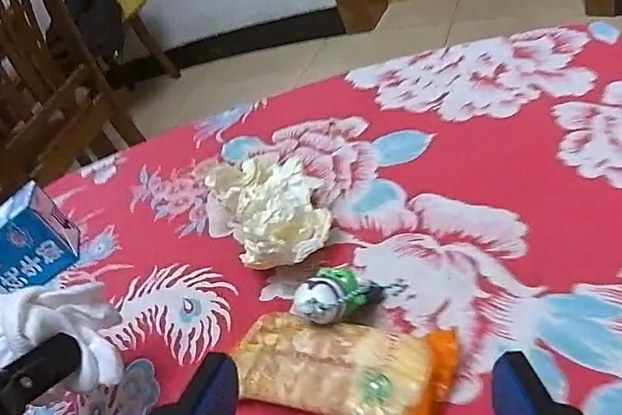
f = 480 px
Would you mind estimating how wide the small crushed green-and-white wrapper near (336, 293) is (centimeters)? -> 2.3 cm
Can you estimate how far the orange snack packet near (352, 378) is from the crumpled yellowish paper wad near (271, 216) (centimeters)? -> 8.9 cm
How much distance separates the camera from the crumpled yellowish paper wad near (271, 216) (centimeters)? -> 22.3 cm
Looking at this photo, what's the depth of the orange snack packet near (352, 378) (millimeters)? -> 173 mm
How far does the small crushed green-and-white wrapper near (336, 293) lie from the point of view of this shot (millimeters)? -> 188 mm
